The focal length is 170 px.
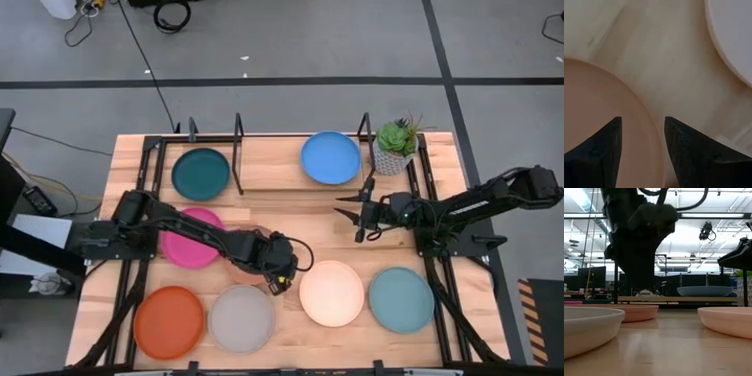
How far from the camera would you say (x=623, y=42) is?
15.1cm

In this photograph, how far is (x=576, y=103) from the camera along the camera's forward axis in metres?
0.142

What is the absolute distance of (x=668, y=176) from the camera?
16.3cm

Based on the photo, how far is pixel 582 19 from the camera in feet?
0.465

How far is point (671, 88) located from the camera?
6.37 inches

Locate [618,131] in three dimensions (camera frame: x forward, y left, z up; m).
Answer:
(0.083, 0.020, -0.019)

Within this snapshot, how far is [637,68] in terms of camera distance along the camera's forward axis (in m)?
0.154

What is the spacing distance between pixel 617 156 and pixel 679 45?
11.7 cm

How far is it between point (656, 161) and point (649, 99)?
59 mm

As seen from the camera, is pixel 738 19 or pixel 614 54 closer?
pixel 614 54

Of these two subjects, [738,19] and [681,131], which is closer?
[681,131]

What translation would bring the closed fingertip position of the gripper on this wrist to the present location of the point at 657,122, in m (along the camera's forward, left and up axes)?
(0.050, -0.007, -0.006)

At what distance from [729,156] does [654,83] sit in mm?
104

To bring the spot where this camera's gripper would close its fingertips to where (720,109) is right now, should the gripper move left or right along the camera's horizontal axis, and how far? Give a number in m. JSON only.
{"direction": "right", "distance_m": 0.066}

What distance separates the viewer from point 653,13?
15.7 cm

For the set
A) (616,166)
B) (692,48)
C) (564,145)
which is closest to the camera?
(616,166)

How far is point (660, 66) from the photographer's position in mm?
159

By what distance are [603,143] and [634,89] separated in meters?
0.091

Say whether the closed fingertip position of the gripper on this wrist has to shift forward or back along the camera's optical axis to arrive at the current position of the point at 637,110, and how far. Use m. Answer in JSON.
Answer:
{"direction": "forward", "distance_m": 0.046}

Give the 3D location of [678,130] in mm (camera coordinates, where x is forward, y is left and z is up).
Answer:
(86, -10, -18)

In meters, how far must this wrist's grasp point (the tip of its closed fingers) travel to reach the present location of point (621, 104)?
0.050

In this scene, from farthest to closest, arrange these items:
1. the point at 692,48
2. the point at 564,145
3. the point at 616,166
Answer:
1. the point at 692,48
2. the point at 564,145
3. the point at 616,166

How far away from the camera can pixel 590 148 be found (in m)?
0.062

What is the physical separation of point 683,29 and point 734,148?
12.4 cm

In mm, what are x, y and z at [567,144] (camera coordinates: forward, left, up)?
(141, 81, -46)

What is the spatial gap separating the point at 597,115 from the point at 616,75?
40 millimetres

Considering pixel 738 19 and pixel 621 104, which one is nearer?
pixel 621 104
